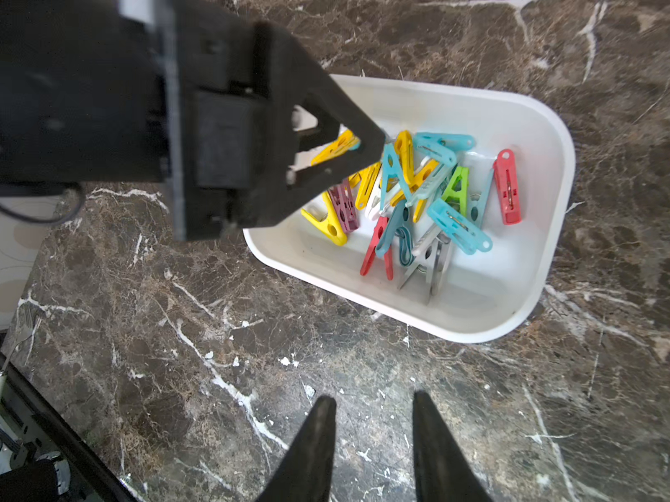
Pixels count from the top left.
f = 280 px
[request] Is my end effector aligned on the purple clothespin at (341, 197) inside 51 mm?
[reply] Yes
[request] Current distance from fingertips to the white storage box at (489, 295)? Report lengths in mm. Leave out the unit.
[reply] 172
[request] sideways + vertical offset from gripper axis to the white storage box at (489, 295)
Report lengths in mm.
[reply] 97 to the right / 50 down
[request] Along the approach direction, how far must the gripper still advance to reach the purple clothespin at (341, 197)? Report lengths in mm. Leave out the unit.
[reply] 202
